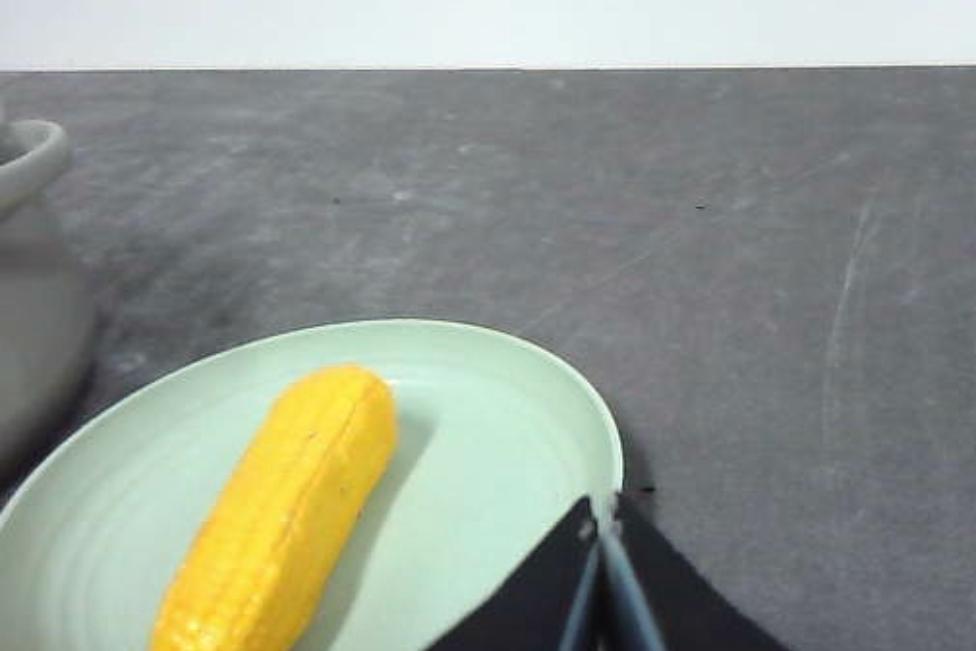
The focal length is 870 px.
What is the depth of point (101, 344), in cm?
41.8
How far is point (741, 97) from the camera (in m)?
0.688
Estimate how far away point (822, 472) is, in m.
0.319
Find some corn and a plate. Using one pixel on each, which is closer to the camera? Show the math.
Corn: pixel (288, 516), depth ≈ 25.7 cm
Plate: pixel (528, 447), depth ≈ 32.8 cm
Depths: 25.7 < 32.8
Closer: corn
